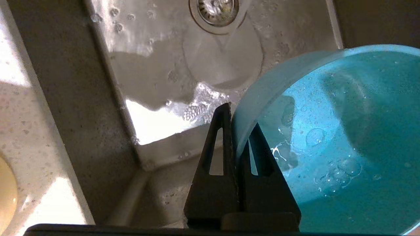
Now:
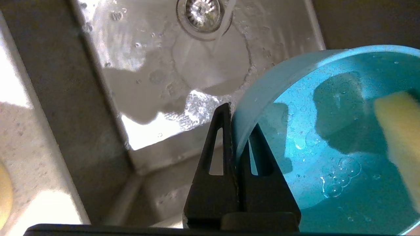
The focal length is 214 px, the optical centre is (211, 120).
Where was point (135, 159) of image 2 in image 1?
[141, 155]
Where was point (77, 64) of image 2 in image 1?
[85, 56]
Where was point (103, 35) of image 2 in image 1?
[113, 26]
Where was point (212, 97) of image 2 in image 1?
[220, 93]
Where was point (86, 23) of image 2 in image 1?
[95, 12]
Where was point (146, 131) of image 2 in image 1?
[154, 126]
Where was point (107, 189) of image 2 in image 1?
[113, 187]
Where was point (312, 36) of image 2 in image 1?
[330, 33]
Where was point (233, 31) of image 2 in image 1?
[247, 26]
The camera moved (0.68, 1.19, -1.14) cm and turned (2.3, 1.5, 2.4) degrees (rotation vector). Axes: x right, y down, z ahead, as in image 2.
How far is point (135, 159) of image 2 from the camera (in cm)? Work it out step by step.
Match in image 1: (141, 155)
Lens distortion: small
Corrected for the turn = (141, 155) rotated by (-2.3, -1.5, -2.4) degrees = (136, 167)
Parallax in y = 167 - 159 = 8 px, too small to triangulate
Depth by eye ~ 41.0 cm
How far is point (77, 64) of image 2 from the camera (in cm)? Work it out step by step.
Match in image 1: (85, 56)
Lens distortion: small
Corrected for the turn = (85, 56) rotated by (-2.3, -1.5, -2.4) degrees = (76, 70)
Parallax in y = 70 - 64 = 6 px, too small to triangulate
Depth by eye ~ 32.7 cm
